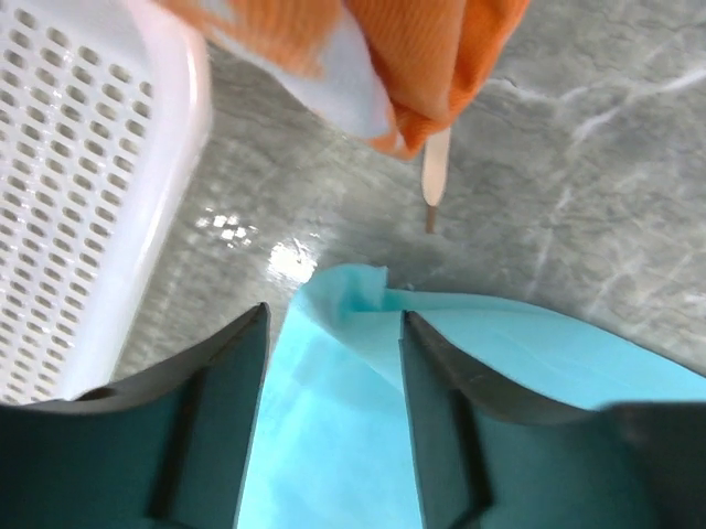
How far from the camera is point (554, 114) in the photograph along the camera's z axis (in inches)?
7.34

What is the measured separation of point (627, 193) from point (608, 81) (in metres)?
0.050

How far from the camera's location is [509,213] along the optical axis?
0.660 feet

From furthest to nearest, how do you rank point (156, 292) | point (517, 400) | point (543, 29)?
point (156, 292) → point (543, 29) → point (517, 400)

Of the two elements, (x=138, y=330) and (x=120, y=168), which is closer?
(x=120, y=168)

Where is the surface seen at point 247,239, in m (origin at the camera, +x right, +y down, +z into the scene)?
(-0.053, -0.014, 0.220)

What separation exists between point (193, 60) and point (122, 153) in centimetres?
13.4

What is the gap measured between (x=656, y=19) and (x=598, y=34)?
0.072ft

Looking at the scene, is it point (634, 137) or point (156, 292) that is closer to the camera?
point (634, 137)

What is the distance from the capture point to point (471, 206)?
0.663 ft

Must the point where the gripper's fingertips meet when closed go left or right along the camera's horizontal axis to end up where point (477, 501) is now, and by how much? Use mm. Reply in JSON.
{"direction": "right", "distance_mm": 25}

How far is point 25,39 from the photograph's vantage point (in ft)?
0.651

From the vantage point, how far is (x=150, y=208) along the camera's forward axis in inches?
8.58

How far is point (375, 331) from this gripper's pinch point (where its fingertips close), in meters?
0.055

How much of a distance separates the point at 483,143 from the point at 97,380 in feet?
0.811

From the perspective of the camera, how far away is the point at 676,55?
0.574 ft

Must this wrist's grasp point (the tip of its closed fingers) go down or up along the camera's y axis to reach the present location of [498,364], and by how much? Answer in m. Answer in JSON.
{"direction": "down", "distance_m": 0.029}

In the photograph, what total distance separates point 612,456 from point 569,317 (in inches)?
7.84

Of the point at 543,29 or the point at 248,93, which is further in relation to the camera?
the point at 248,93

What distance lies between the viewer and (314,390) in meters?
0.238

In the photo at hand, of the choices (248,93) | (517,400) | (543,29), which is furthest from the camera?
(248,93)

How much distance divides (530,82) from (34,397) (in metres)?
0.323

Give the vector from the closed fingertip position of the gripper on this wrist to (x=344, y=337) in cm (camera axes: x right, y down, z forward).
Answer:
(0.3, 1.5, 5.3)

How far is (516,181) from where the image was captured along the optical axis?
0.197m

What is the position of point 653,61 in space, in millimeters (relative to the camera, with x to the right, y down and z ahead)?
(125, -85, 176)

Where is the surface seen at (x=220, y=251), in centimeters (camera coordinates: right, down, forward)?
(-6.8, -0.8, 22.3)

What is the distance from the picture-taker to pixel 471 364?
9.6 cm
